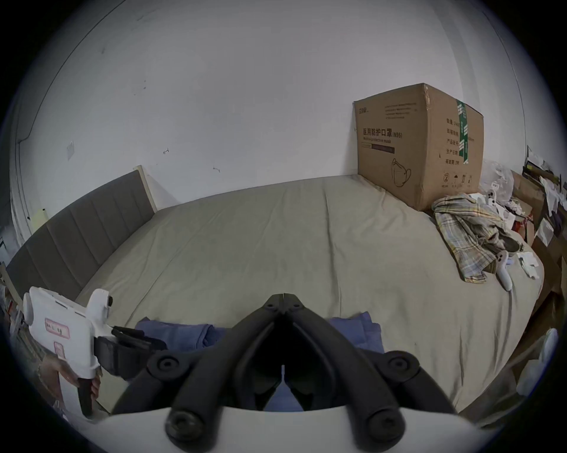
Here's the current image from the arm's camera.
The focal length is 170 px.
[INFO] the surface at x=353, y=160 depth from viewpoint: 39.6 inches
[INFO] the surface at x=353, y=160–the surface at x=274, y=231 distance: 32.5 inches
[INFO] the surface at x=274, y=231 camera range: 20.9 inches
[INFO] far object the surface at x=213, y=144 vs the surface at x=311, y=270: The surface at x=213, y=144
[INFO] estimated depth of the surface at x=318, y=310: 10.7 inches
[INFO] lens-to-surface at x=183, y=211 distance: 34.2 inches
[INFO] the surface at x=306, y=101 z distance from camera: 32.0 inches
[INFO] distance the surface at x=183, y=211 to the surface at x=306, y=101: 38.3 inches
